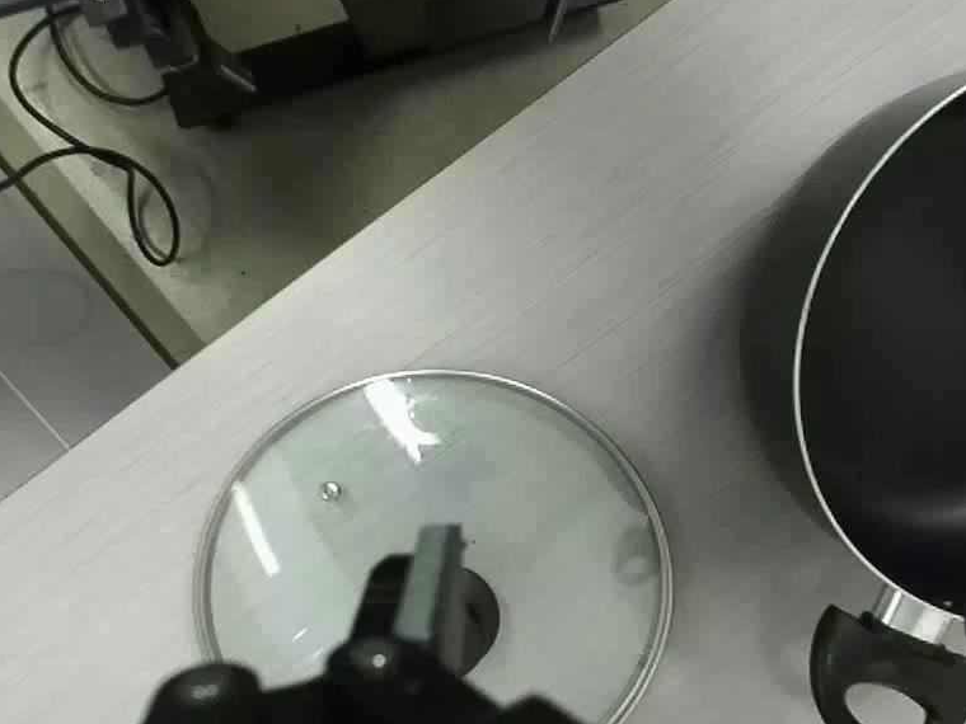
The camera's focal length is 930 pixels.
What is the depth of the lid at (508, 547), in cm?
49.4
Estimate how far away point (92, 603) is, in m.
0.49
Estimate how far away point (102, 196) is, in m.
1.31
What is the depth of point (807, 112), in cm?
46.0
